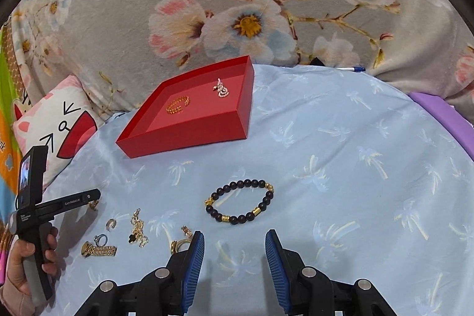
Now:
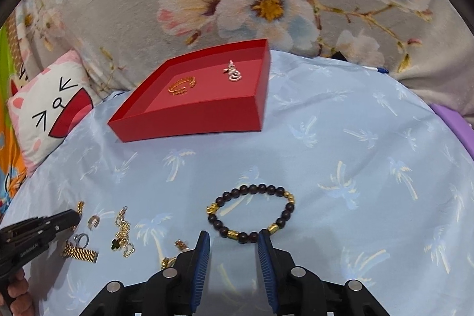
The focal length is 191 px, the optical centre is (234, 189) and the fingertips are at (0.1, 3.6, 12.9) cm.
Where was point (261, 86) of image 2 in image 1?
[243, 100]
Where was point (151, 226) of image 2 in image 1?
[162, 220]
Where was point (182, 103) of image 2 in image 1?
[179, 121]
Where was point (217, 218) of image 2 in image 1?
[213, 208]
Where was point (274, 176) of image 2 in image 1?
[258, 173]
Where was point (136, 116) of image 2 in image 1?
[140, 135]
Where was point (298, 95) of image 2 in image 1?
[278, 104]
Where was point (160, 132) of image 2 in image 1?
[162, 147]
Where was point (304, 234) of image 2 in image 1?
[281, 213]
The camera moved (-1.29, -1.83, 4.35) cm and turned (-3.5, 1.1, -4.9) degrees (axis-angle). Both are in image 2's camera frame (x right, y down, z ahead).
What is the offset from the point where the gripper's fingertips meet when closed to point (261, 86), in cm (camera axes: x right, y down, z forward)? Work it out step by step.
Same point in image 1: (243, 100)
Lens distortion: too large to triangulate
Estimated depth ≈ 20.9 cm
Right of the camera ≈ 3.3 cm
Down from the camera ≈ -12.7 cm
From the fingertips = (right, down, depth) − fingertips = (3.3, -12.7, 20.9) − (0.1, 3.6, 12.9) = (3.2, -16.3, 8.0) cm
Between the fingers? no
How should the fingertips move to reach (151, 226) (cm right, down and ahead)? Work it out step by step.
Same point in image 1: (162, 220)
Lens distortion: small
Without the rotation = (162, 220) rotated by (3.5, -1.1, 4.9) degrees = (156, 202)
Disparity in y = 202 − 226 = -24 px
Pixels from centre = 202 − 189 = 13 px
Depth = (focal length × move down − pixels from centre × move ahead) / disparity = (191 × (-1.83) − 13 × 4.35) / (-24) = (-349.53 − 56.55) / (-24) = -406.08 / (-24) = 16.9 cm
Right of the camera ≈ -7.9 cm
Down from the camera ≈ 3.5 cm
From the fingertips = (right, down, depth) − fingertips = (-7.9, 3.5, 16.9) − (0.1, 3.6, 12.9) = (-8.0, -0.1, 4.0) cm
Between the fingers? no
